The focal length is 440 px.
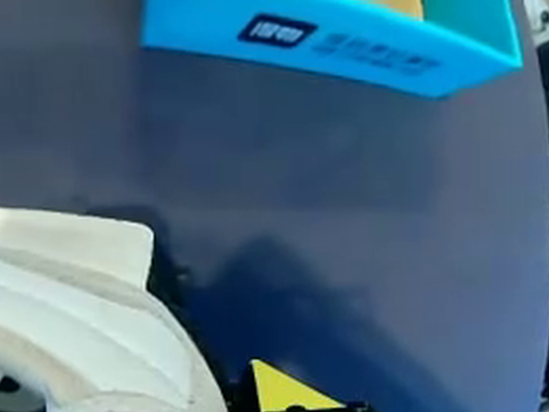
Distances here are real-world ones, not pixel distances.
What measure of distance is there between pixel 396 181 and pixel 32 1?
16.77 inches

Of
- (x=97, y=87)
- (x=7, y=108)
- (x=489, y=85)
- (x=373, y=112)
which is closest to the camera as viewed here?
(x=7, y=108)

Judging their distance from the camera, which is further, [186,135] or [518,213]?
[518,213]

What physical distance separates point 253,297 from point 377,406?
0.701ft

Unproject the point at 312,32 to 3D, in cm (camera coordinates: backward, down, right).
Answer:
(-36.1, -14.8, 3.5)

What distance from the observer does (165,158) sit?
0.382 metres

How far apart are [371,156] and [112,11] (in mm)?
308

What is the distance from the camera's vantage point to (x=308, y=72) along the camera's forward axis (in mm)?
454

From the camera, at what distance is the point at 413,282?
498 millimetres

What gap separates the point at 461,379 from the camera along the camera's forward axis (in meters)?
0.536

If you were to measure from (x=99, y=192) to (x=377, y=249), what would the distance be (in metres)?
0.294

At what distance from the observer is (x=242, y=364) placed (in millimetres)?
402

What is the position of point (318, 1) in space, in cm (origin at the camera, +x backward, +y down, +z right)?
(-30.5, -15.2, 3.6)

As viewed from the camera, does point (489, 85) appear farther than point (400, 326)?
Yes

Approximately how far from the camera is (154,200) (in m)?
0.376

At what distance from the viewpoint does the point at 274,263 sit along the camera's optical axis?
1.384ft

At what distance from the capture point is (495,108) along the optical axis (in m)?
0.595

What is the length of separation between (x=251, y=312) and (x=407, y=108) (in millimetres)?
301

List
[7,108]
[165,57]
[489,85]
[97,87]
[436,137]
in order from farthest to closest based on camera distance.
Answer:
[489,85]
[436,137]
[165,57]
[97,87]
[7,108]

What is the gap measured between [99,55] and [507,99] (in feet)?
1.916

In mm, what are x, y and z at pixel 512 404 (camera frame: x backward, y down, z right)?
(-596, 318, 397)

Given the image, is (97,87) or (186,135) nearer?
(97,87)

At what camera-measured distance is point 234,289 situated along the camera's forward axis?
1.323ft
